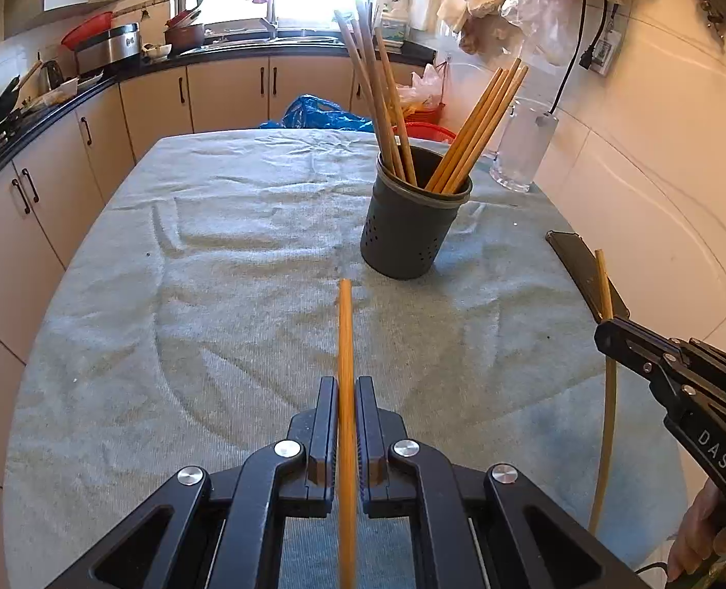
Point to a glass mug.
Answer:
(524, 150)

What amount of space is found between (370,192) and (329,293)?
17.5cm

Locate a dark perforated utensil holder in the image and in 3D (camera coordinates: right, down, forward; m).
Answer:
[414, 230], at (0.042, -0.052, 0.250)

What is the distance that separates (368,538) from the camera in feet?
0.498

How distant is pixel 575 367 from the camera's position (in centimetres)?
26.3

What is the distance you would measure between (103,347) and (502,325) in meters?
0.360

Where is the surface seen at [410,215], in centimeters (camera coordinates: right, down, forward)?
(3.7, -6.1, 23.9)

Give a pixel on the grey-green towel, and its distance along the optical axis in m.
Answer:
(247, 271), 0.273 m

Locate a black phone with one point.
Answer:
[586, 276]

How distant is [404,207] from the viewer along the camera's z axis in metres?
0.236

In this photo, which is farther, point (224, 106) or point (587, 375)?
point (224, 106)

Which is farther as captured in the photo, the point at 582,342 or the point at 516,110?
the point at 516,110

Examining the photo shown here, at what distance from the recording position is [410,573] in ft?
0.452

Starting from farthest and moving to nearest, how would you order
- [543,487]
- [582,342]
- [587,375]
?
1. [582,342]
2. [587,375]
3. [543,487]

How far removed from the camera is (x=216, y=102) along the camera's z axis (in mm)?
1103

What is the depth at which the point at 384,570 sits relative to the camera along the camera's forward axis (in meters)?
0.138

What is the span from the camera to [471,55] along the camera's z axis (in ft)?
2.719

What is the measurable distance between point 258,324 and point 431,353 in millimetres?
141

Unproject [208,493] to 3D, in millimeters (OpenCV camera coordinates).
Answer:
(-36, 46, 57)

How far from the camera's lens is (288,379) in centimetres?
21.5

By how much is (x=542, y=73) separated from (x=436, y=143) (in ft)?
1.345
